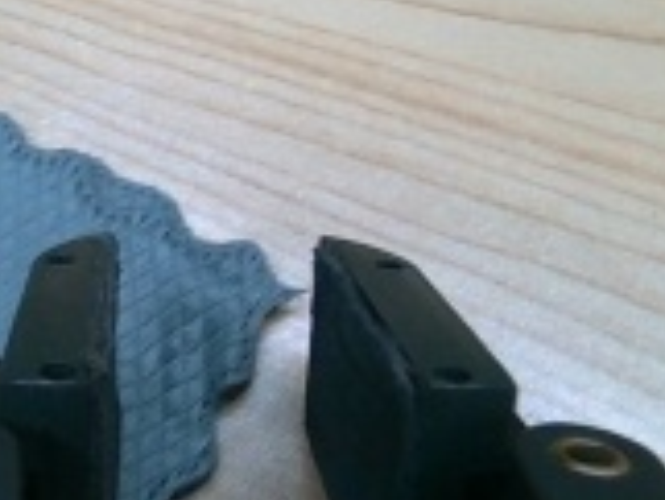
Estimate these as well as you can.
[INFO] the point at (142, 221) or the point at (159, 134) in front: the point at (142, 221)
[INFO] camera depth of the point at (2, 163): 11 cm
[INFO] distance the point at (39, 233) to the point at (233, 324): 3 cm
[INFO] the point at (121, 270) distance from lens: 10 cm
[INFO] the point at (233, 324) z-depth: 10 cm
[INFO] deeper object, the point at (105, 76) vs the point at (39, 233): the point at (105, 76)
